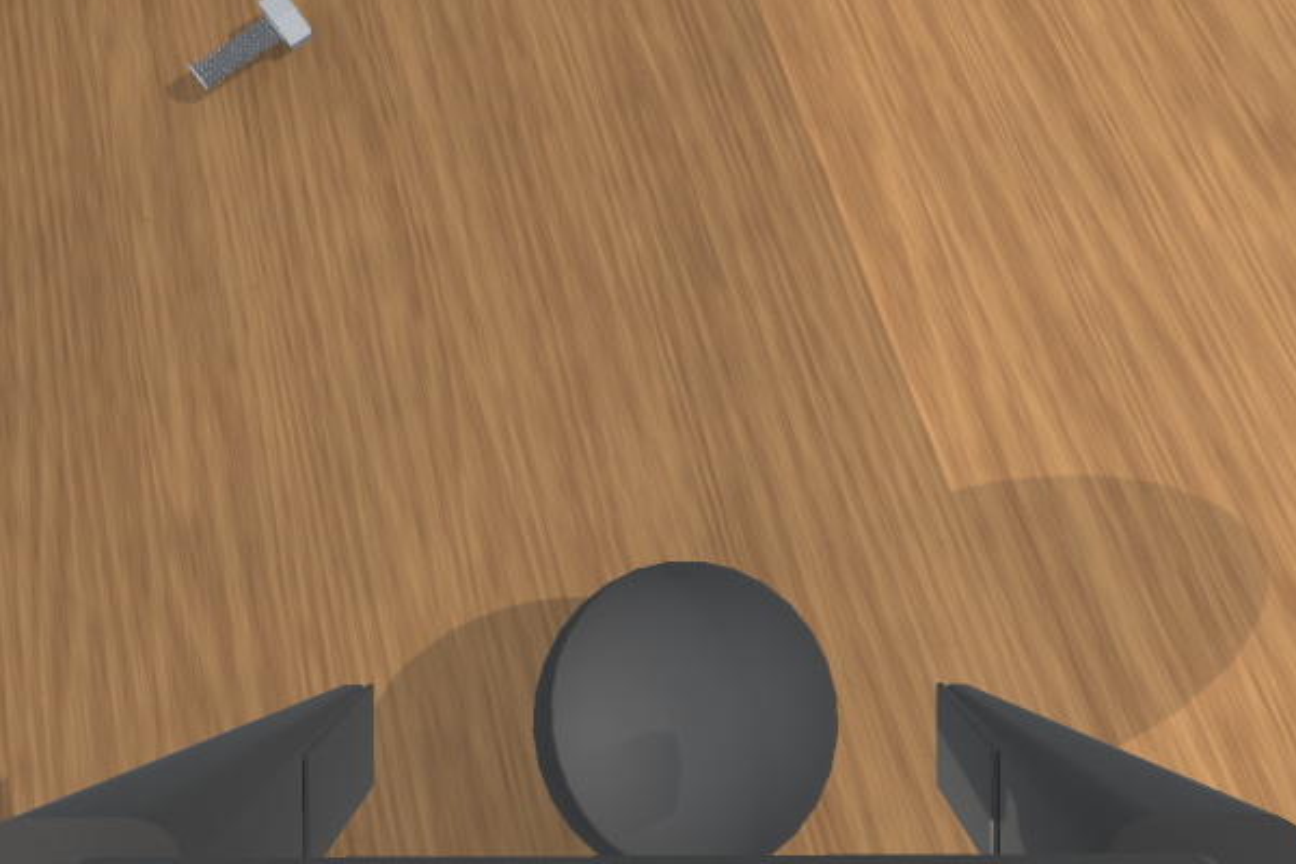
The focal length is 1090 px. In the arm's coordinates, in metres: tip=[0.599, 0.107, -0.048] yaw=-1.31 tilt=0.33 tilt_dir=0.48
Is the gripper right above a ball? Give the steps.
Ball: pixel (685, 716)
Going straight down, the gripper lands at: (676, 731)
Error right in the image ~ 0.002 m
Error up in the image ~ 0.004 m
Image right, in the arm's axes = (cos(yaw), sin(yaw)) = (cos(-1.31), sin(-1.31)) = (0.258, -0.966)
Image up, in the arm's axes = (-sin(yaw), cos(yaw)) = (0.966, 0.258)
Move = error right * image right + error up * image up = 0.002 * (0.258, -0.966) + 0.004 * (0.966, 0.258) = (0.004, -0.001) m
Target = tip + move = (0.599, 0.107) + (0.004, -0.001) = (0.603, 0.106) m
Length of the move = sqrt(0.004**2 + (-0.001)**2) = 0.004 m
Lined up (within 0.02 m)? 0.004 < 0.02, so yes
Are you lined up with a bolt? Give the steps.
Bolt: pixel (255, 39)
Going straight down, the gripper lands at: (676, 731)
Error right in the image ~ -0.132 m
Error up in the image ~ 0.199 m
Image right, in the arm's axes = (cos(yaw), sin(yaw)) = (cos(-1.31), sin(-1.31)) = (0.258, -0.966)
Image up, in the arm's axes = (-sin(yaw), cos(yaw)) = (0.966, 0.258)
Move = error right * image right + error up * image up = -0.132 * (0.258, -0.966) + 0.199 * (0.966, 0.258) = (0.158, 0.179) m
Target = tip + move = (0.599, 0.107) + (0.158, 0.179) = (0.757, 0.286) m
Length of the move = sqrt(0.158**2 + 0.179**2) = 0.239 m
Lined up (within 0.02 m)? 0.239 >= 0.02, so no
